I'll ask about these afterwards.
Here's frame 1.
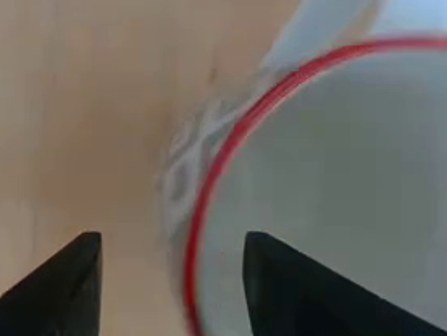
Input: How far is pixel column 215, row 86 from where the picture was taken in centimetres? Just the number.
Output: 20
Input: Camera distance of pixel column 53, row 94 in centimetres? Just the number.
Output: 18
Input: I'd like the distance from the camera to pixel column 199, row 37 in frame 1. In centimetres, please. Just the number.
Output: 20
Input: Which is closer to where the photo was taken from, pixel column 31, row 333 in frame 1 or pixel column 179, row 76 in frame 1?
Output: pixel column 31, row 333 in frame 1
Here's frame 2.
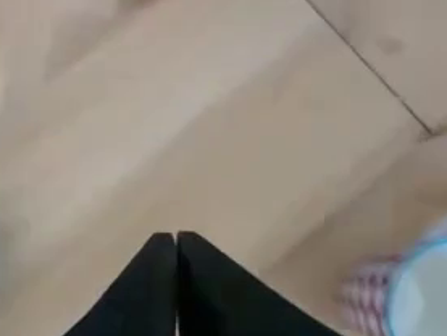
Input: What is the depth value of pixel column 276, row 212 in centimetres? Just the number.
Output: 37
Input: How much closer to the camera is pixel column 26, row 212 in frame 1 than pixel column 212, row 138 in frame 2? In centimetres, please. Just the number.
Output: 19
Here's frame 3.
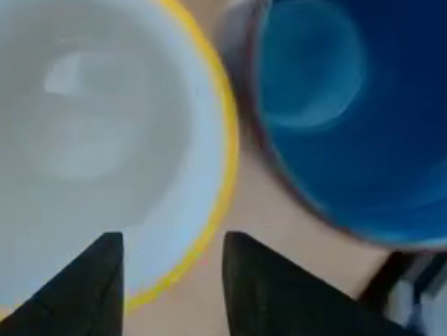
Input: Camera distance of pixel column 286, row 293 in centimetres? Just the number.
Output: 8
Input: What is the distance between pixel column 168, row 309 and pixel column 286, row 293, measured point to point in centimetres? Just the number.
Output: 18
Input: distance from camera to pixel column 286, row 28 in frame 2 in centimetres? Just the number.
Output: 40
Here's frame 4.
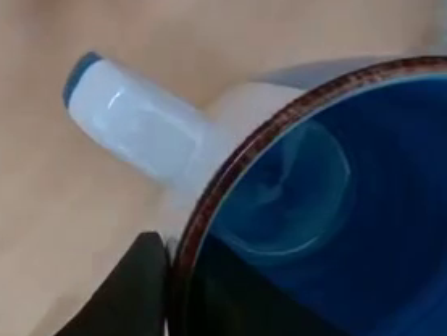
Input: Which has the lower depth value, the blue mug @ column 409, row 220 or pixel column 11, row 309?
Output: blue mug @ column 409, row 220
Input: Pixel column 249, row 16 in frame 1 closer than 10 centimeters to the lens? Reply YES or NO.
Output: NO
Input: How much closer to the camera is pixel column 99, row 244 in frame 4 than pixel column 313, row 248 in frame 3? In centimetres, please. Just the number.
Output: 4
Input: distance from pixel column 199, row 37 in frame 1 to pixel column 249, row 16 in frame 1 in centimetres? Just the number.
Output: 2
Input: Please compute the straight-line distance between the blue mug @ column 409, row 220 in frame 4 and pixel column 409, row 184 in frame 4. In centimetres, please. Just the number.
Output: 1
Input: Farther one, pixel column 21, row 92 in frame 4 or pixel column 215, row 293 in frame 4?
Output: pixel column 21, row 92 in frame 4
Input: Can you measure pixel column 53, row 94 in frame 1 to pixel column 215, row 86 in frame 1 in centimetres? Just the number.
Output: 6
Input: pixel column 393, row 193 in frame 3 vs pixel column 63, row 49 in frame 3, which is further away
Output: pixel column 63, row 49 in frame 3
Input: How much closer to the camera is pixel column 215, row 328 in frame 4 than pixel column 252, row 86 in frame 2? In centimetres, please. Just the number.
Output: 31
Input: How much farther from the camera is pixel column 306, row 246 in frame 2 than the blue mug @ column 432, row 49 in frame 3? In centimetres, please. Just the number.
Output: 23
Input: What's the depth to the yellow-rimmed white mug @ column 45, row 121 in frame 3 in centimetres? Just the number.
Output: 20
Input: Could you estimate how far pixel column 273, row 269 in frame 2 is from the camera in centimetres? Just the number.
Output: 41
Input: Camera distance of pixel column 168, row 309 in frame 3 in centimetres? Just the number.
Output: 25
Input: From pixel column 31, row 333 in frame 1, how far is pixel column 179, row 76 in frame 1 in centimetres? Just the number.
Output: 15
